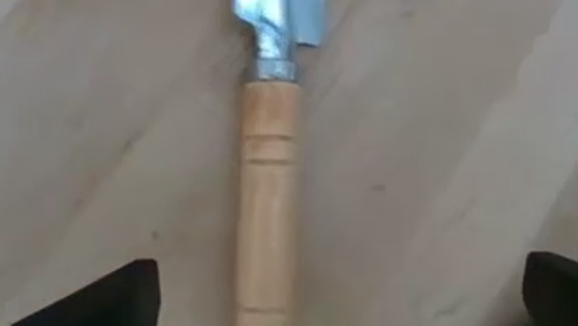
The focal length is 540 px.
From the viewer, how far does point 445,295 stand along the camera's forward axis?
0.19m

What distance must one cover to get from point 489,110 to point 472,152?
17 millimetres

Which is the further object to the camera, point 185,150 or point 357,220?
point 357,220

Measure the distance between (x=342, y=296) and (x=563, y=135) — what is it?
11.0 cm

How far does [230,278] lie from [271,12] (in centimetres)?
8.0

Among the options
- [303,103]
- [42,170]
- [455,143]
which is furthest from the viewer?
[455,143]

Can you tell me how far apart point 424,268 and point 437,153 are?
0.04m

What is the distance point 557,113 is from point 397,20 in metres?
0.08

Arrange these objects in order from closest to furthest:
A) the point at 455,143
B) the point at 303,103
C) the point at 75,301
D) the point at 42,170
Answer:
the point at 75,301
the point at 42,170
the point at 303,103
the point at 455,143

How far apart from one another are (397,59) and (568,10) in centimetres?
8.0

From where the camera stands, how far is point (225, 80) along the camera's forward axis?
163 mm

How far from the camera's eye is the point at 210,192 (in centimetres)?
16.2

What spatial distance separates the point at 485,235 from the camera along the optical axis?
19.8 centimetres

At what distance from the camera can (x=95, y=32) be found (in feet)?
0.49

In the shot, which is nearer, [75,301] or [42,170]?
[75,301]

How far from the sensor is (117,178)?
153 millimetres

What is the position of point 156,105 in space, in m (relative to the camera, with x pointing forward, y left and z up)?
(0.157, 0.038, 0.016)

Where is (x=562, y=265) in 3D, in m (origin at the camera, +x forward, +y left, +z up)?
(0.095, -0.049, -0.018)

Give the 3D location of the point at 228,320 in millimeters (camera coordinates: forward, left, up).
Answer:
(165, 19, -49)

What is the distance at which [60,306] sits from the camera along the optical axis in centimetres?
8.2

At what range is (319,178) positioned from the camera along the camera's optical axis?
0.17m

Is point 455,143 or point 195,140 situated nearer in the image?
point 195,140

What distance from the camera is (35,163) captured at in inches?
5.73
